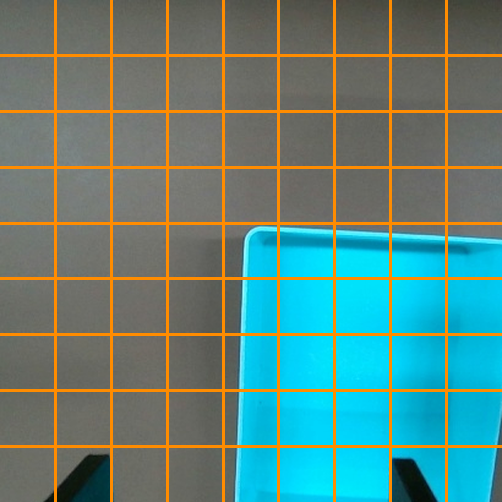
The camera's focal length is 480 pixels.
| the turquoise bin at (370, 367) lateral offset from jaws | Right: 4.2 in. |
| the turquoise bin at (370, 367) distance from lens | 20.7 in. |
